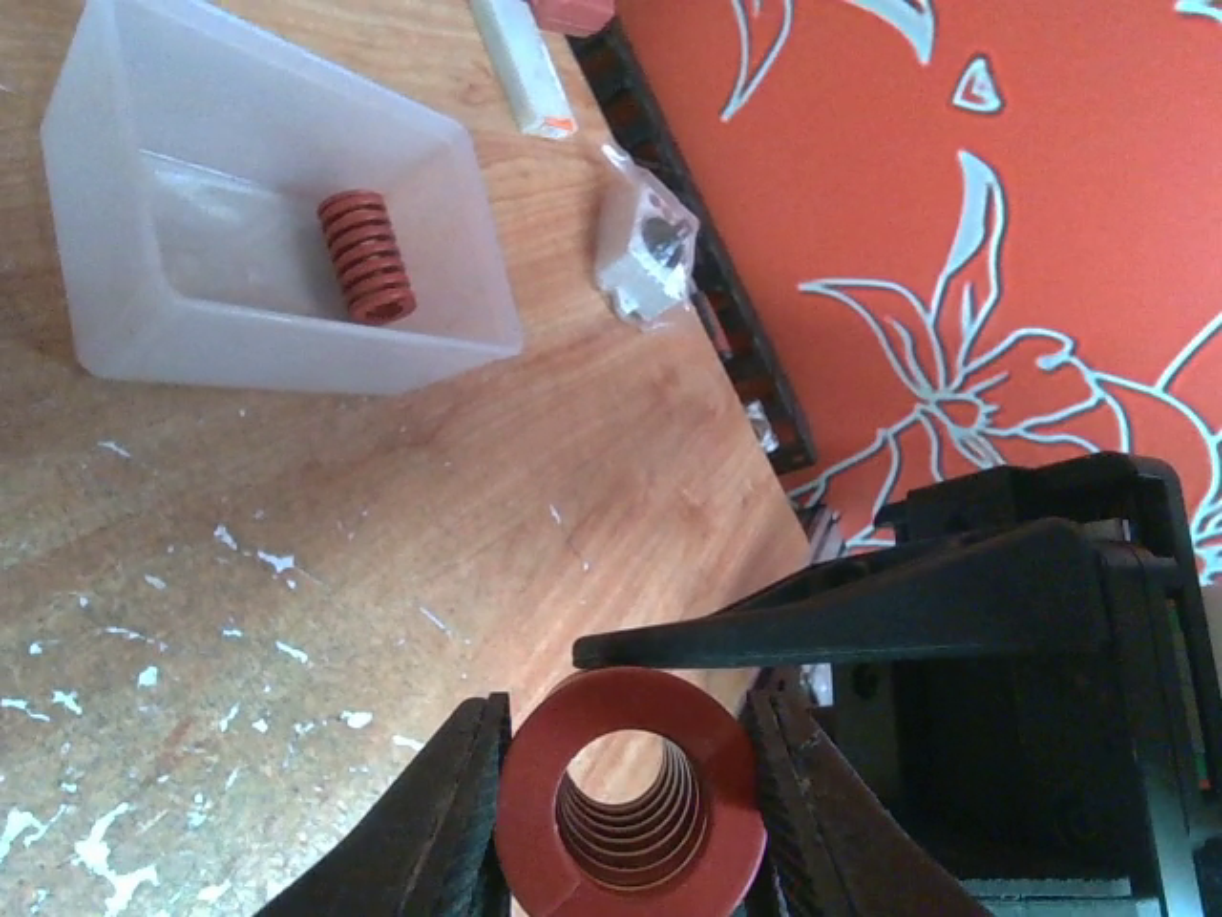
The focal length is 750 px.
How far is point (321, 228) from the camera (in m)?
0.333
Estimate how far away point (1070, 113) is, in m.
0.555
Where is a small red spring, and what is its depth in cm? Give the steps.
Pixel: (363, 255)
Edges: (332, 268), (398, 247)
Span in pixels = sqrt((398 - 332)^2 + (268 - 247)^2) = 69 px
Actual span: about 2.9 cm
Distance = focal length * actual span / span in pixels = 750 * 2.9 / 69 = 31.5 cm
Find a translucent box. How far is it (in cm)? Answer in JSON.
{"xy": [115, 115], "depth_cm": 20.0}
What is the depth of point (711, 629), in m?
0.108
